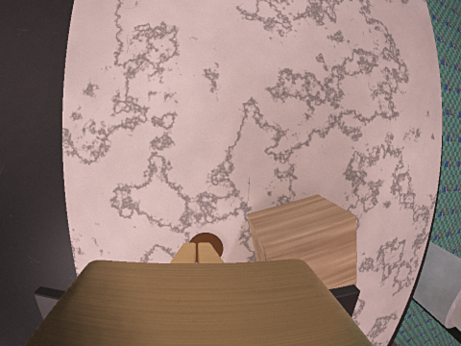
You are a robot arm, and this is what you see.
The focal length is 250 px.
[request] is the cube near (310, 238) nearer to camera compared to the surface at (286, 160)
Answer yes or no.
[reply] Yes
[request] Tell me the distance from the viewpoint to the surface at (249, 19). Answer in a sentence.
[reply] That's 156 mm.
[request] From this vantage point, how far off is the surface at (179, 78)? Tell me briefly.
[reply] Somewhere near 157 mm.
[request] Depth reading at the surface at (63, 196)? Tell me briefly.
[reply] Approximately 161 mm.
